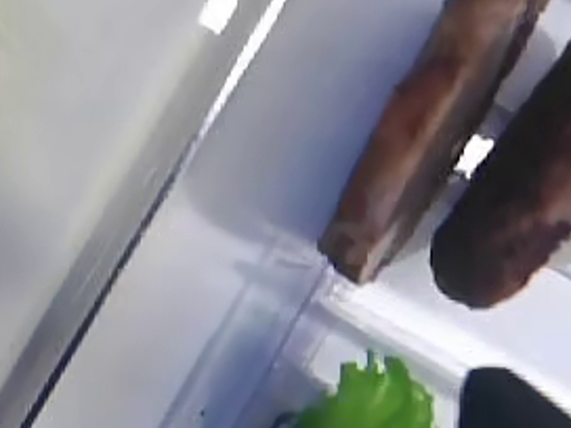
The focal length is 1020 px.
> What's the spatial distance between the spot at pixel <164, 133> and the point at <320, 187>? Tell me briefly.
approx 51 mm
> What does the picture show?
A blurry close-up shows two long brown objects, one darker than the other, over a pale, partly clear surface, with a bright green frilly object at the bottom, a shiny straight edge on the left and a black tip in the lower right corner.
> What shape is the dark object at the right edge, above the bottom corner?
It is long with a rounded end.
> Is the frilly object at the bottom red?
No, the frilly object at the bottom is bright green.
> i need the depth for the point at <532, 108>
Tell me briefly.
Estimated at 261 mm.
